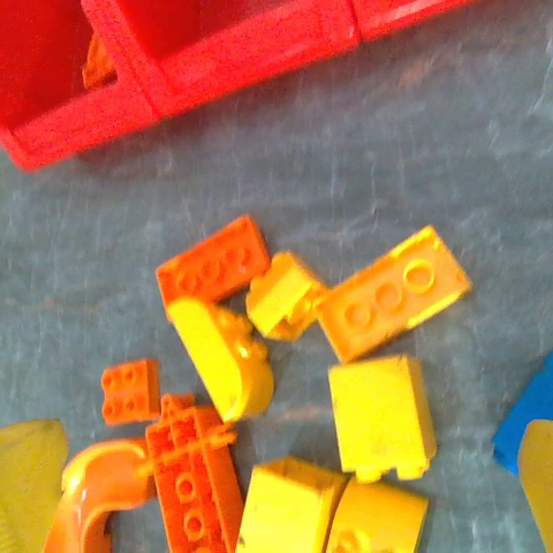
Prompt: Drag the orange arch horizontally toward the nearest side edge of the frame. Which of its sides is at the back, right or left?
Response: Right

Prompt: Of the right or left border of the picture, which does the orange arch sit nearer to?
Response: Left

